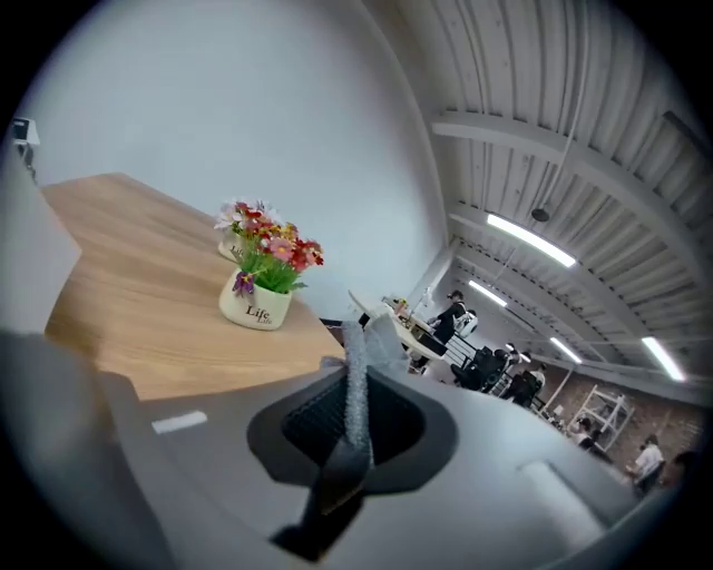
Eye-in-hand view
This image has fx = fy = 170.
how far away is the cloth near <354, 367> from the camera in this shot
The cloth near <354, 367> sits about 0.09 m away.
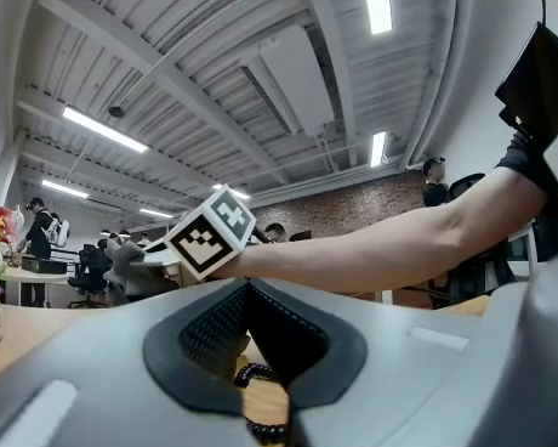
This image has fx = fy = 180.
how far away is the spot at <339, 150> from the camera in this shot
The spot at <339, 150> sits about 3.13 m away.
